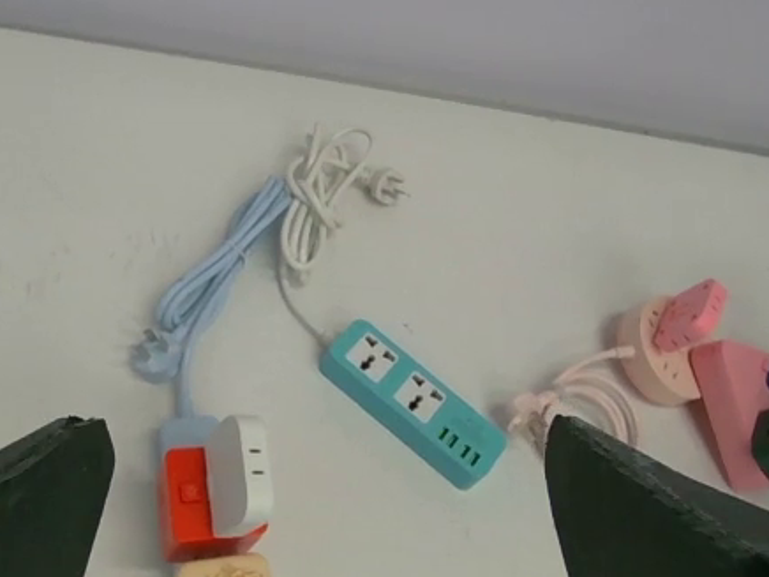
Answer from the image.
Asked to hand over the left-hand one of the two as seen in the picture, which would you give, the white plug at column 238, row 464 or the teal power strip? Return JSON.
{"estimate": "the white plug"}
If the white plug were turned to face the teal power strip, would it be facing to the right or left in the photo? Return JSON.
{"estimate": "right"}
